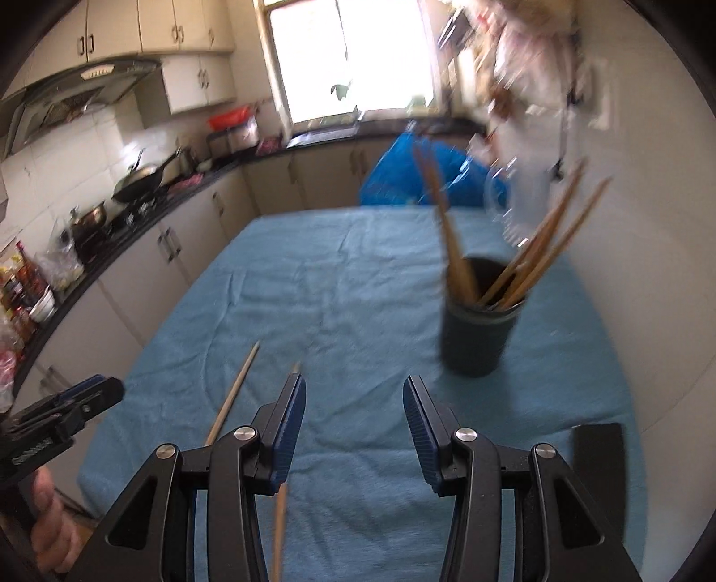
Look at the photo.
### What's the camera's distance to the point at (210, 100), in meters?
About 1.28 m

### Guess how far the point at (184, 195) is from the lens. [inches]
About 41 in

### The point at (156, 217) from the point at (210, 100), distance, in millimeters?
About 1122 mm

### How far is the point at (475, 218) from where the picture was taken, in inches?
About 20 in

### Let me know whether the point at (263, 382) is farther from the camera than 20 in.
No

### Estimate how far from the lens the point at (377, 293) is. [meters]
About 0.38 m

